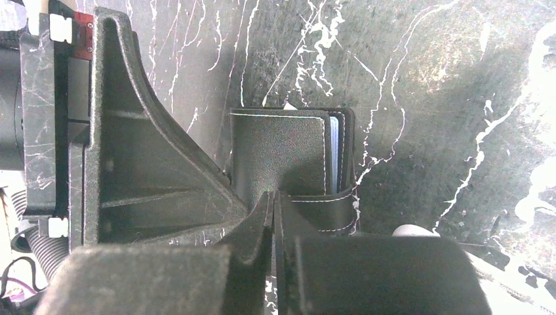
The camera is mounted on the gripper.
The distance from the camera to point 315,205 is 6in.
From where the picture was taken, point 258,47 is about 7in away.
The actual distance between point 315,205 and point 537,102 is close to 4in.
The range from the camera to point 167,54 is 9in.
